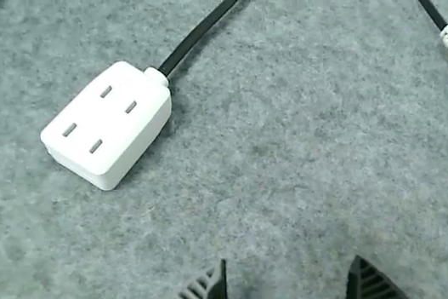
How much does the white outlet socket measure along its longest side?
a: 2.0 inches
b: 1.1 inches
Answer: a
At what distance from the camera does the white outlet socket appear?
a: 5.5 inches
b: 2.5 inches
c: 12.0 inches
Answer: a
